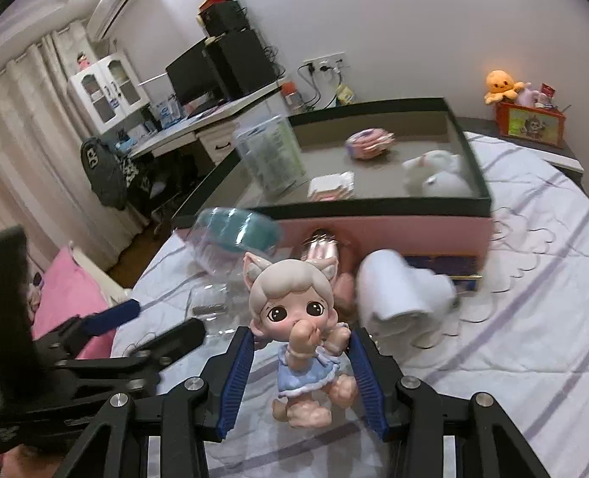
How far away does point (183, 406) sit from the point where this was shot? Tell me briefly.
It's 6.0 cm away.
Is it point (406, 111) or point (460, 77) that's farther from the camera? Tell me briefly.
The farther one is point (460, 77).
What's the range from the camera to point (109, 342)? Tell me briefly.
About 50.4 cm from the camera.
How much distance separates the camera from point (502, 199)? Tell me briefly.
Point (502, 199) sits about 18.5 cm away.
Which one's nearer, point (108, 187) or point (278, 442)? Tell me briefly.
Point (278, 442) is closest.
